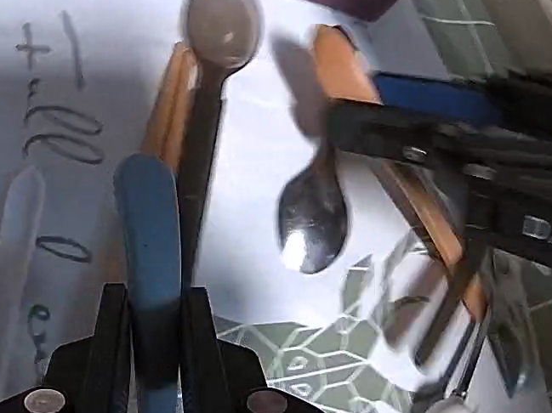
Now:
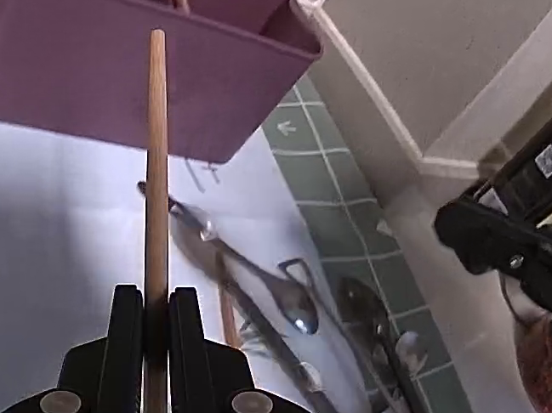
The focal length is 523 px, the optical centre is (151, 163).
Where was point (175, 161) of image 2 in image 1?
[320, 14]
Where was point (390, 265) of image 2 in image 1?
hidden
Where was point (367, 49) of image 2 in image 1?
out of view
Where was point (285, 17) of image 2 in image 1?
out of view
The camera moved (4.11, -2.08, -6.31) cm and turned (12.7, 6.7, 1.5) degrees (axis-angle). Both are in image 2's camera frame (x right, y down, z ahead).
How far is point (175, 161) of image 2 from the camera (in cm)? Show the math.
In image 1: (320, 14)
Lens distortion: too large to triangulate
Depth ≈ 33.9 cm
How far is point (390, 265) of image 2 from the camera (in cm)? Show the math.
In image 1: hidden, so can't triangulate
Depth ≈ 34.8 cm
